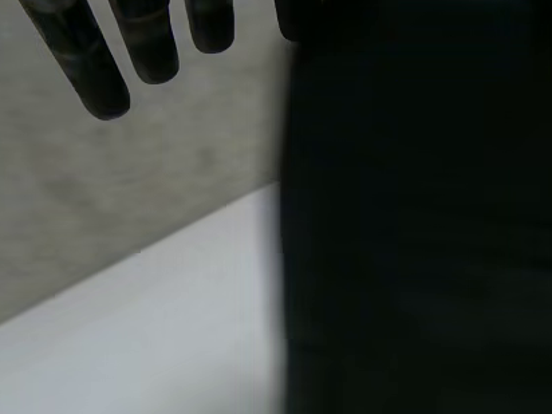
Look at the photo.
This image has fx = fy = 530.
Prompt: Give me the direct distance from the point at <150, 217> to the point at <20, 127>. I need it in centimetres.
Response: 17.9 centimetres

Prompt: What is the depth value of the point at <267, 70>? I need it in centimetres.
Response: 77.7 centimetres

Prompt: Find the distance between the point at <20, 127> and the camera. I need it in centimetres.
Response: 60.8 centimetres

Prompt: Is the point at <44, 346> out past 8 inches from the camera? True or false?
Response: true

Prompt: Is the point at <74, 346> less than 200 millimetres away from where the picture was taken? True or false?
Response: false

